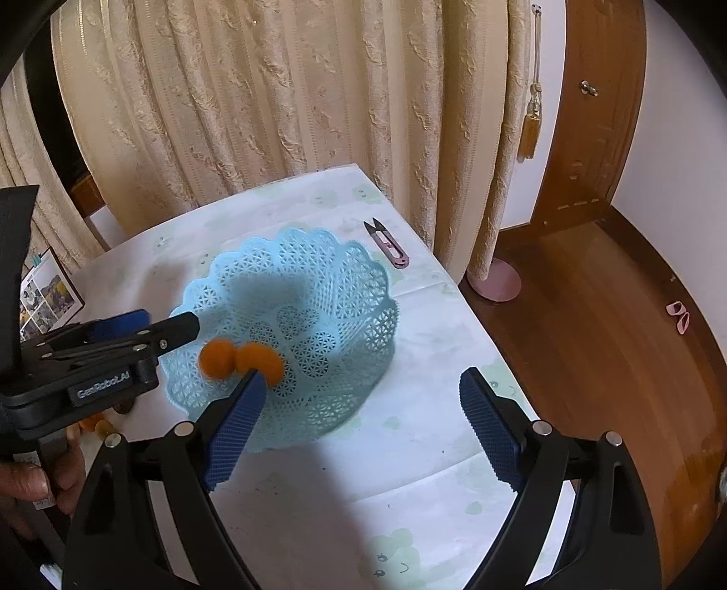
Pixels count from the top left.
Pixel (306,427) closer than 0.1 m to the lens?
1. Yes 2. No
2
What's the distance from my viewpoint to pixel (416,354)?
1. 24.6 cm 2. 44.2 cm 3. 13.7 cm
1
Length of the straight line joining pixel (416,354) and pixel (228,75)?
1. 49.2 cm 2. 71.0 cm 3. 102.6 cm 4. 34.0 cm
2
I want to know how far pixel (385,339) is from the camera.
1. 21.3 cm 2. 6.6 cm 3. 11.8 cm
1
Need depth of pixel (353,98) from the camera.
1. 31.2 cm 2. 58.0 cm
2
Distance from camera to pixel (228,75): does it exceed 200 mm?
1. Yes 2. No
1
